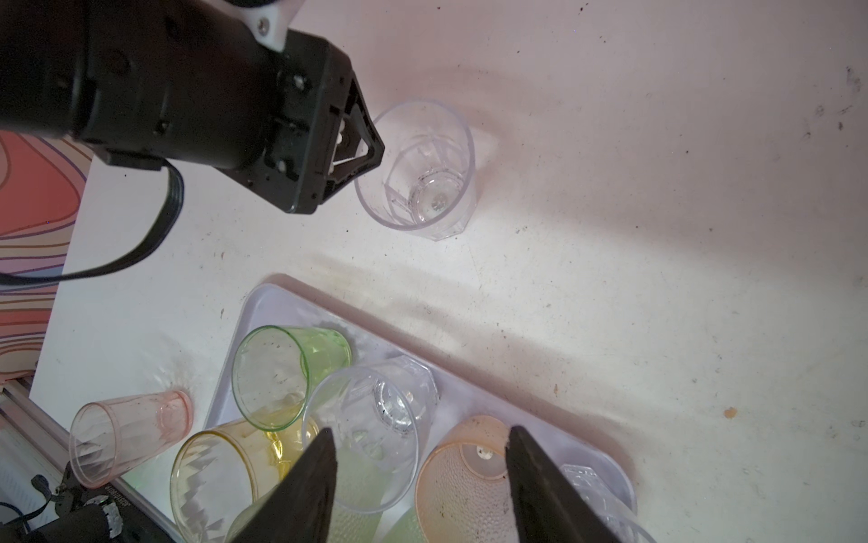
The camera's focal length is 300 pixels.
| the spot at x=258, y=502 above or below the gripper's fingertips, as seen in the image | below |
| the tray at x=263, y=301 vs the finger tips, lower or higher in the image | higher |
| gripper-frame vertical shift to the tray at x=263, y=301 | down 9 cm |
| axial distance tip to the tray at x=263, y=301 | 23 cm |
